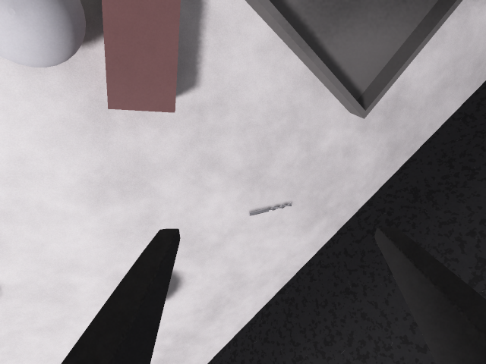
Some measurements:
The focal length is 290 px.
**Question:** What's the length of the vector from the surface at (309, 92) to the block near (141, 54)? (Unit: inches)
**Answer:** 6.3in

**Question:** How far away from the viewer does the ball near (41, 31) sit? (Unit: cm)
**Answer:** 14.3cm

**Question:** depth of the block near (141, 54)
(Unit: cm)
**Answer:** 18.2cm

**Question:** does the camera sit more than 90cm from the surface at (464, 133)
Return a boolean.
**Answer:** False

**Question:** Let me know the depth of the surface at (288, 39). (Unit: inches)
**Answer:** 9.1in

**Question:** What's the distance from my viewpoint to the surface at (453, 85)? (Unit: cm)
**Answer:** 34.4cm

